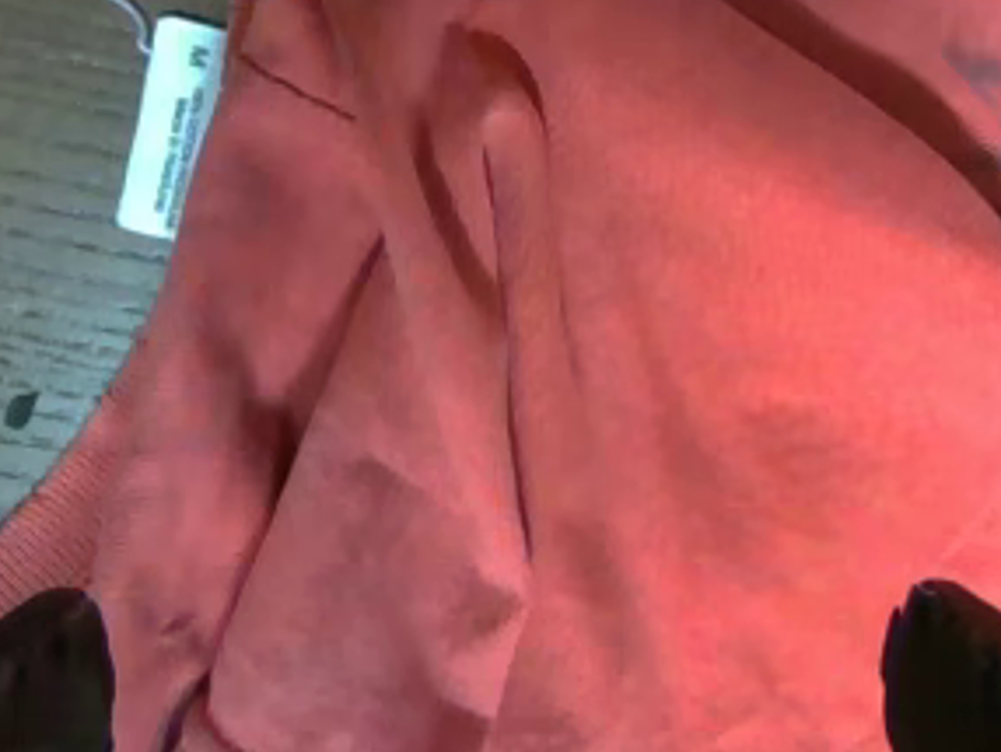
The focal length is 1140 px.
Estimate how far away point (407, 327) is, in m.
0.16
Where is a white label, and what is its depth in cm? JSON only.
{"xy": [187, 43], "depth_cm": 16.4}
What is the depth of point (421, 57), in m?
0.15
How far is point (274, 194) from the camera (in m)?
0.16
